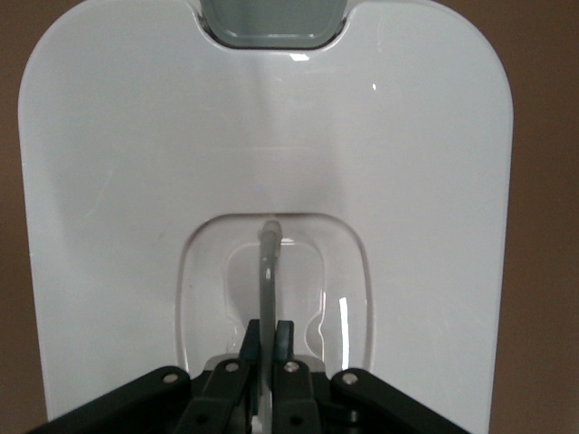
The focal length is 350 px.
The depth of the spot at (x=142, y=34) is 146 mm.
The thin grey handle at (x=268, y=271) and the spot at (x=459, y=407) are 121 mm apart.
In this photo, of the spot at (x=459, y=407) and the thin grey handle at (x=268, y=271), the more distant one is the spot at (x=459, y=407).
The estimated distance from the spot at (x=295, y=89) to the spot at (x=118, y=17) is 80 mm.
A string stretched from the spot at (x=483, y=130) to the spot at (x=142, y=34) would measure 154 mm.
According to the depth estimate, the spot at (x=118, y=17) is 145 mm from the camera.
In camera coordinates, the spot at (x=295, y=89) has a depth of 149 mm.
